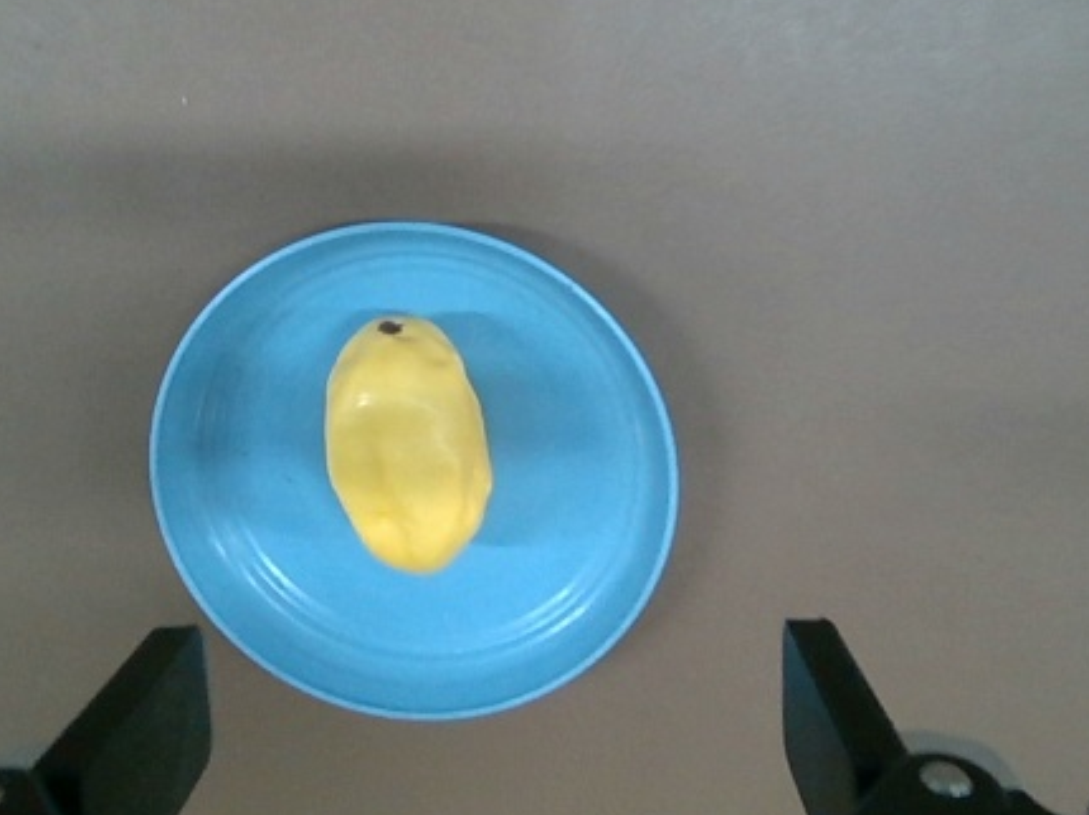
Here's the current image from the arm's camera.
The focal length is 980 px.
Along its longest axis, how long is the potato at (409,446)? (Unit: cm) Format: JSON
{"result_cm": 9.0}
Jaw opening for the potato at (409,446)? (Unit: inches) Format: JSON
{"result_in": 2.1}
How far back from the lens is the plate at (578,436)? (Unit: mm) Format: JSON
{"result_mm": 372}
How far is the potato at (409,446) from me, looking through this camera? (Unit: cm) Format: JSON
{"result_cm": 31.8}
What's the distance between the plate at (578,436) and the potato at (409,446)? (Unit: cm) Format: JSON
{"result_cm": 7.8}
